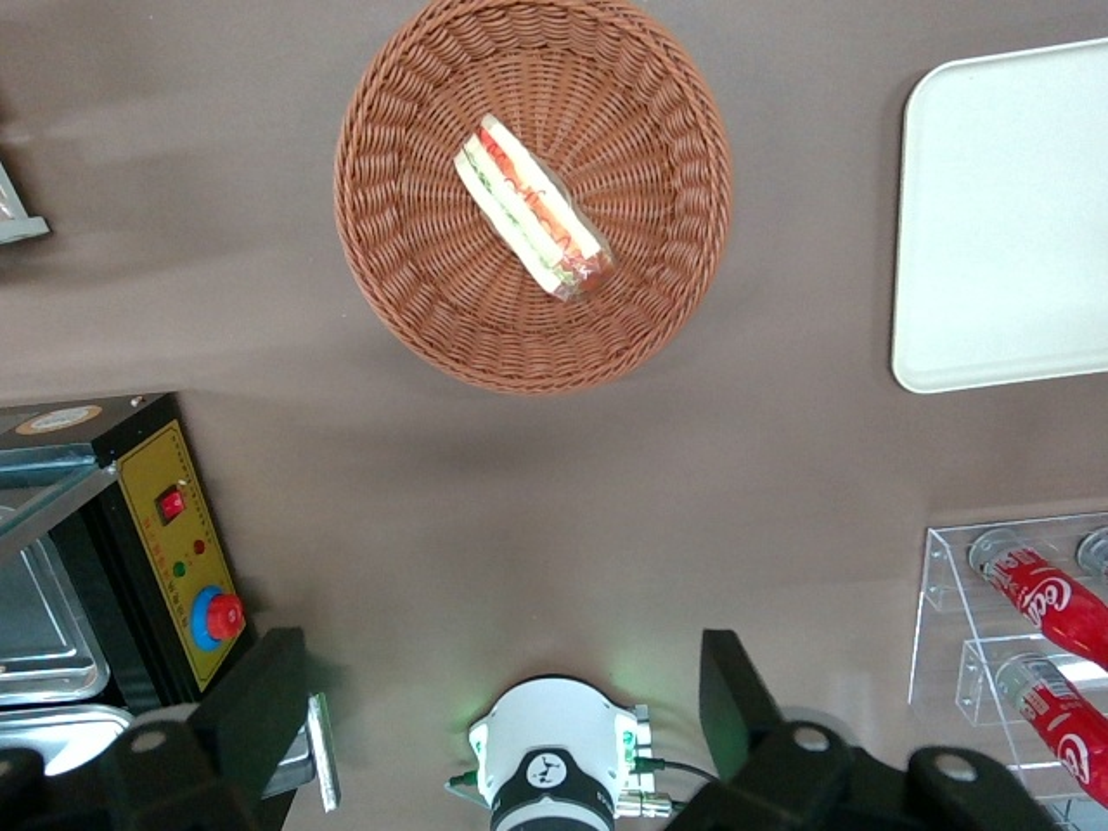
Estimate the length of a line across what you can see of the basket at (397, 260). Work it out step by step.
True span ~ 29.0 cm
Opposite edges: (334, 196), (731, 196)
Apparent span = 731 - 334 = 397 px
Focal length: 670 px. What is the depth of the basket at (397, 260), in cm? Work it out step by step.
Distance from the camera = focal length * true span / apparent span = 670 * 29.0 / 397 = 48.9 cm
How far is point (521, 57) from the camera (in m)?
0.49
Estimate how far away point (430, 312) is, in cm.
55.1
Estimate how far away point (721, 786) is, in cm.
8.7
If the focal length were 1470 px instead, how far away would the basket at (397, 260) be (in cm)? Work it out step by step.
Distance from the camera = focal length * true span / apparent span = 1470 * 29.0 / 397 = 107.4 cm
